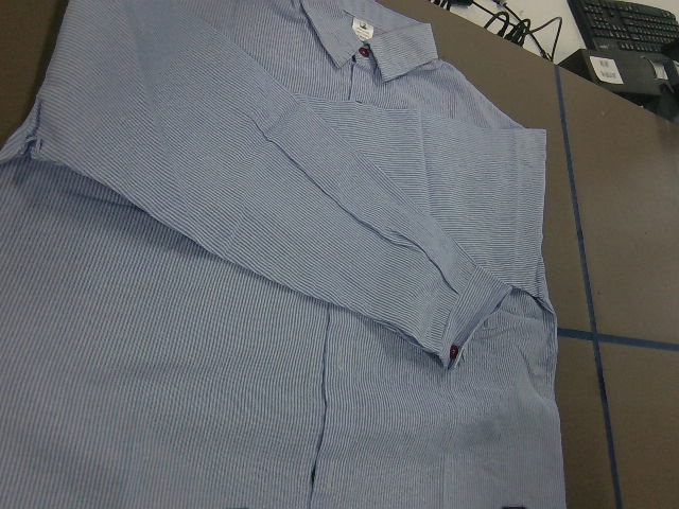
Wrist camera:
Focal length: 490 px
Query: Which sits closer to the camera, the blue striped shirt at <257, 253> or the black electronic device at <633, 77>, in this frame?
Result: The blue striped shirt, I think.
